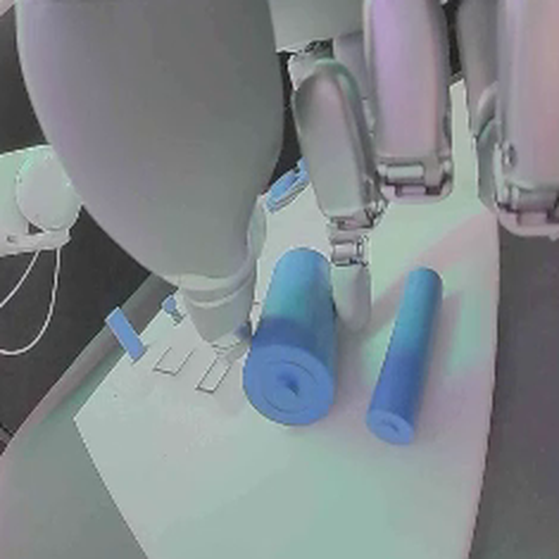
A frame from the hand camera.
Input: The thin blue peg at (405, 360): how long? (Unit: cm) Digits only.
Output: 4.8
